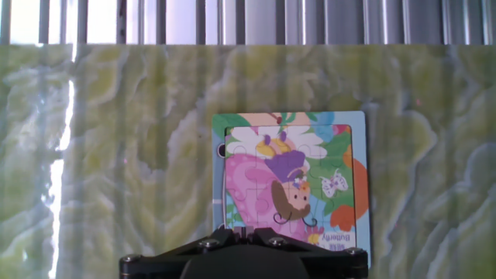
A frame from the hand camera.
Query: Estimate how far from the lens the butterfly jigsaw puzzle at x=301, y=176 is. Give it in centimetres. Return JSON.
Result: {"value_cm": 33.2}
